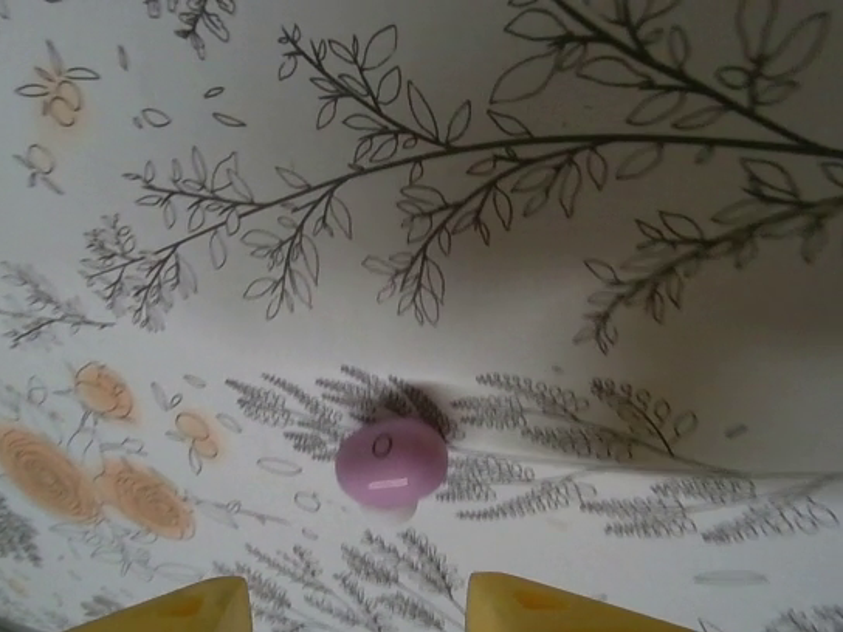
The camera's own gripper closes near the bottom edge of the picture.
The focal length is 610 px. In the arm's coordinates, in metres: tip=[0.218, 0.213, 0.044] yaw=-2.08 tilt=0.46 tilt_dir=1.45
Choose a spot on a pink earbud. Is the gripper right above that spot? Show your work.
Pink earbud: pixel (389, 465)
Going straight down, the gripper lands at: (406, 507)
Error right in the image ≈ -0.004 m
Error up in the image ≈ 0.008 m
Image right, in the arm's axes = (cos(yaw), sin(yaw)) = (cos(-2.08), sin(-2.08)) = (-0.487, -0.873)
Image up, in the arm's axes = (-sin(yaw), cos(yaw)) = (0.873, -0.487)
Move = error right × image right + error up × image up = -0.004 × (-0.487, -0.873) + 0.008 × (0.873, -0.487) = (0.009, 0.000) m
Target = tip + move = (0.218, 0.213) + (0.009, 0.000) = (0.227, 0.213) m
Length of the move = √(0.009² + 0.000²) = 0.009 m
Lined up (within 0.02 m)? 0.009 < 0.02, so yes
